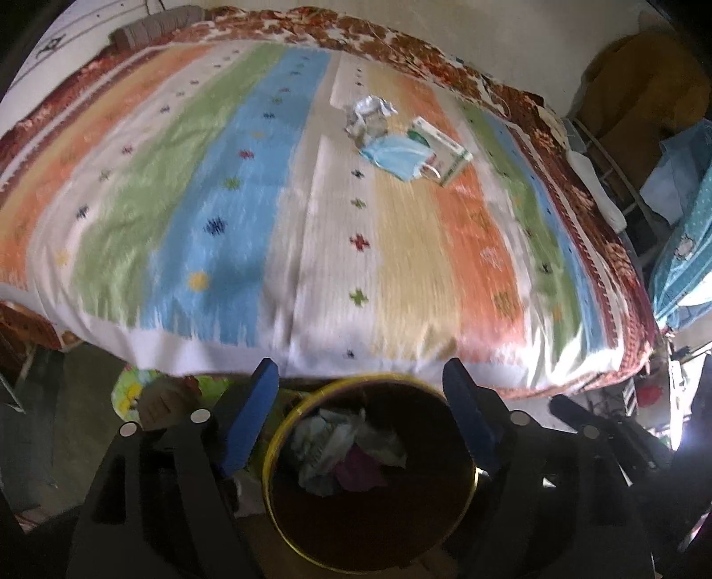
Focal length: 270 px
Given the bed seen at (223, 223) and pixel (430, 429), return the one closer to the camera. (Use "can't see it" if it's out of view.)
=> The bed seen at (223, 223), I think.
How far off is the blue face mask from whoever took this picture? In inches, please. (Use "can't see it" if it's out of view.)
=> 13.3 inches.
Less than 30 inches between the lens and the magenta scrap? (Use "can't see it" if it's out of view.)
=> yes
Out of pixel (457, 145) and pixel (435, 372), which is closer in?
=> Pixel (435, 372) is in front.
